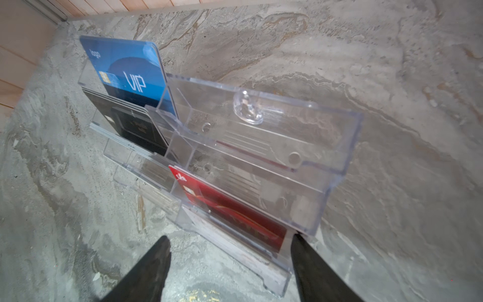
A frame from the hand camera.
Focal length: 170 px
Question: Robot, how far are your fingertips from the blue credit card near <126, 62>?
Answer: 0.139m from the fingertips.

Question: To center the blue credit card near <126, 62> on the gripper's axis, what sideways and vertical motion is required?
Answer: Go 0.076m to the left and 0.084m up.

